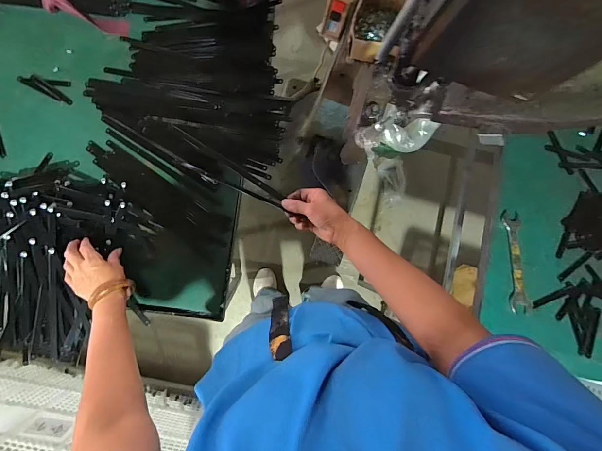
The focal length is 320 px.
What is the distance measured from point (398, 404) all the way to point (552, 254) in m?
0.621

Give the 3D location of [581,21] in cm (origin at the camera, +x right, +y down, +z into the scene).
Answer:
(15.3, -11.3, 18.1)

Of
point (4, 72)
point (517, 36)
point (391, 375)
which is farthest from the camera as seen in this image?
point (4, 72)

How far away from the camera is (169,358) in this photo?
1.428 m

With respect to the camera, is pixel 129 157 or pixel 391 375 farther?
pixel 129 157

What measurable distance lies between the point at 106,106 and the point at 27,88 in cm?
17.6

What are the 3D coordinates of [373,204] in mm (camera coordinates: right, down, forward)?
(339, -104, 1541)

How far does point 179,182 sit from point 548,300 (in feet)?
2.667

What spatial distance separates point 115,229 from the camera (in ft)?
2.070

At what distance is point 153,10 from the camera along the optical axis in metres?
0.698

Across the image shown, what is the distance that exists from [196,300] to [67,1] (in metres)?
0.725

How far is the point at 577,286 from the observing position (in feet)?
2.324

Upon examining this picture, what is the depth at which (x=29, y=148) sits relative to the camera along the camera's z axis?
0.647 m

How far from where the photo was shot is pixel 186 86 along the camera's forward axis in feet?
2.253

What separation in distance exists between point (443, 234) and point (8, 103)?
5.373 feet

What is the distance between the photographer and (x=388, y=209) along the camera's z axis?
1545mm

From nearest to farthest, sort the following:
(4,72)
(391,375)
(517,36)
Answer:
(517,36) < (391,375) < (4,72)

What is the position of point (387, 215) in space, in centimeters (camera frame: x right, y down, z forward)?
(40.1, -5.3, 154.8)

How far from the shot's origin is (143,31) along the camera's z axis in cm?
69.5

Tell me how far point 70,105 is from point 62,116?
30 millimetres

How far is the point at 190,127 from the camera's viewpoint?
0.678 m

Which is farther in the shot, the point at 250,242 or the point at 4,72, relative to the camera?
the point at 250,242
